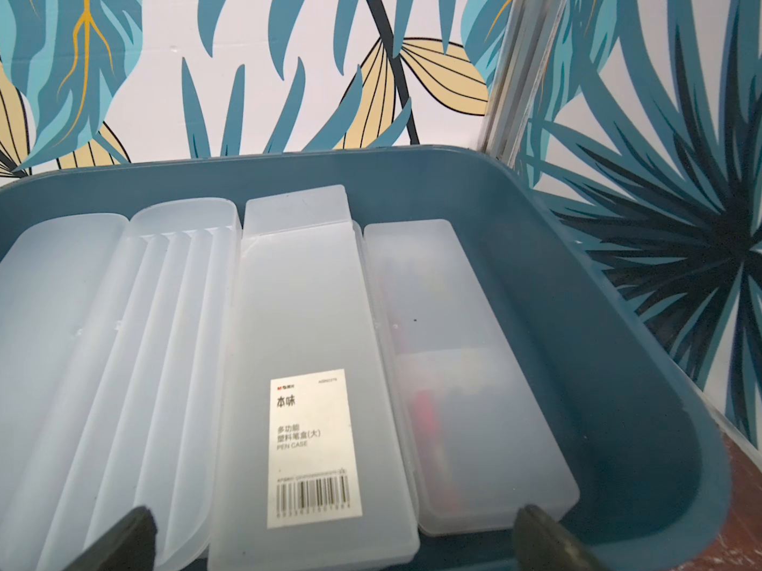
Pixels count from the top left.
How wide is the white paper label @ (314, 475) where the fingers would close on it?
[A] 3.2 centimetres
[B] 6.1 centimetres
A
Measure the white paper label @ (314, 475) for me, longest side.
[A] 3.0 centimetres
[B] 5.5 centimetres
B
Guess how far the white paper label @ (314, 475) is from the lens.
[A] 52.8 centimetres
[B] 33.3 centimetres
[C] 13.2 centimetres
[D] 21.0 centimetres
C
